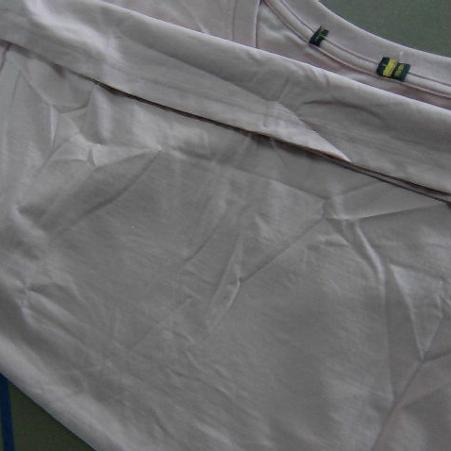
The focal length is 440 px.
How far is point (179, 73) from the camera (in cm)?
30.5
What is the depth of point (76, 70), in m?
0.327
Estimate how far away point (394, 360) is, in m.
0.264
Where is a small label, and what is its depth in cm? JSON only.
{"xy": [392, 70], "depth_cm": 27.1}
